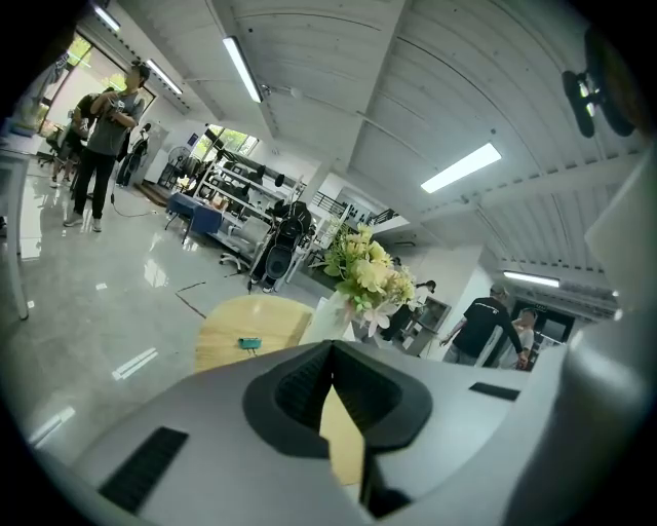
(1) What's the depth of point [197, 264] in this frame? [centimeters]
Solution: Point [197, 264] appears at a camera distance of 167.5 cm.
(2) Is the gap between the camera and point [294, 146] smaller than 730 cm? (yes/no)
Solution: Yes
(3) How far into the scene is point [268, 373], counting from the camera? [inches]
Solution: In camera coordinates, point [268, 373] has a depth of 2.5 in.
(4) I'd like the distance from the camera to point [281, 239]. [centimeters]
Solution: Point [281, 239] is at a depth of 197.2 cm.
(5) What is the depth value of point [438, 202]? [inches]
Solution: Relative to the camera, point [438, 202] sits at a depth of 96.9 in.
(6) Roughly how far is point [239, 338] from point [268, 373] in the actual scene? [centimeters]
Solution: Straight-line distance, point [239, 338] to point [268, 373]: 28.8 cm.
